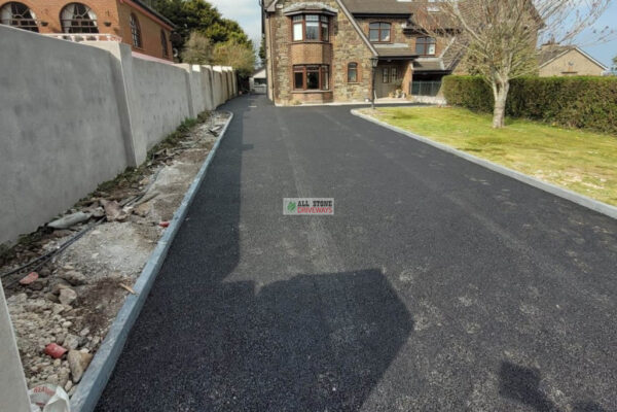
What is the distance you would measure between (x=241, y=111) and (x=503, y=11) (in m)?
15.0

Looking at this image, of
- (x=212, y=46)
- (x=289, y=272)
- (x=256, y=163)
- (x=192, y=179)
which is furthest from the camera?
(x=212, y=46)

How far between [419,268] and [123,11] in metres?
24.1

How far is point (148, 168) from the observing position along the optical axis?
7906mm

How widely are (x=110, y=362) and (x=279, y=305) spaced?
1.40 metres

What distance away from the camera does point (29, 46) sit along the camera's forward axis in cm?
446

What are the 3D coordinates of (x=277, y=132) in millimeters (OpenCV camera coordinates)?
(-1263, -2961, 14227)

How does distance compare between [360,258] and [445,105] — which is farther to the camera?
[445,105]

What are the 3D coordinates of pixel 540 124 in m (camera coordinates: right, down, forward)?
(10.14, -3.58, 15.45)

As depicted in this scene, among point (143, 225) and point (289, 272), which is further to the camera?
point (143, 225)

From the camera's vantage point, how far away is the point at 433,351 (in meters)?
2.77

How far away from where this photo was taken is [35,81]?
14.9 ft

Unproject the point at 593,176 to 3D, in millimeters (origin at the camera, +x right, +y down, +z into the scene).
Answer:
(6005, -617, 7434)

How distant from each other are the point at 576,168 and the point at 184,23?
52.6 m

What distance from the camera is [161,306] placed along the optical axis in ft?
10.9

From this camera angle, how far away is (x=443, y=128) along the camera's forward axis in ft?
47.6

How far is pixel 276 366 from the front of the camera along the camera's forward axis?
103 inches

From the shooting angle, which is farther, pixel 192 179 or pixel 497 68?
pixel 497 68

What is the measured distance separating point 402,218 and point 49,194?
4.95 meters

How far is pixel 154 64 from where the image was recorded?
9602 mm

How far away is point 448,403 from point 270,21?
29615mm

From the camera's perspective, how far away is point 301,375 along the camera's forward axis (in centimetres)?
254

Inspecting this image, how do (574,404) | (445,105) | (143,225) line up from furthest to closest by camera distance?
(445,105), (143,225), (574,404)
